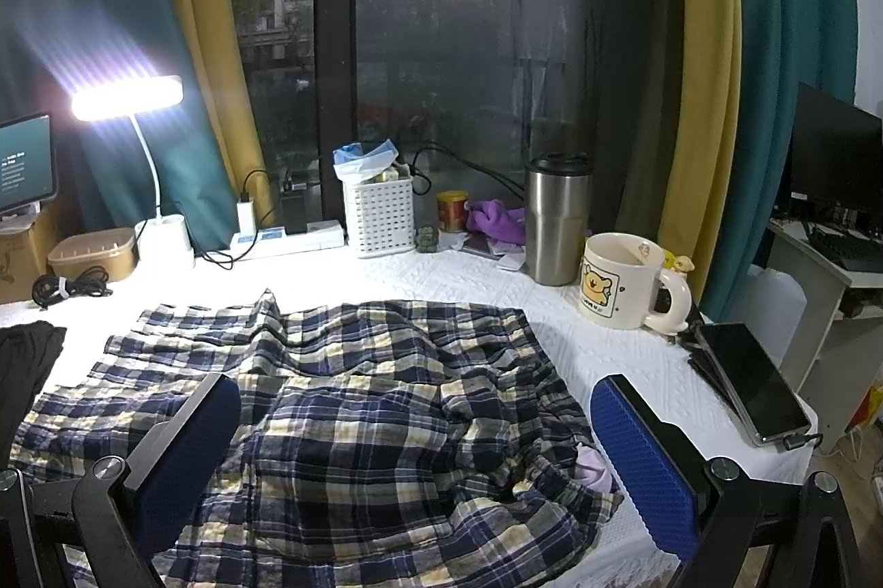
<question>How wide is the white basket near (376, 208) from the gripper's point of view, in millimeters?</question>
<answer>101 mm</answer>
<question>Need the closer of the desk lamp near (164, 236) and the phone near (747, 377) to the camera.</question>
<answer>the phone</answer>
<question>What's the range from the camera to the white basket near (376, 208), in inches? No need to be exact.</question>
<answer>24 in</answer>
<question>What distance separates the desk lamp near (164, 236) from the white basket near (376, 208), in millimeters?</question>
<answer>357 mm</answer>
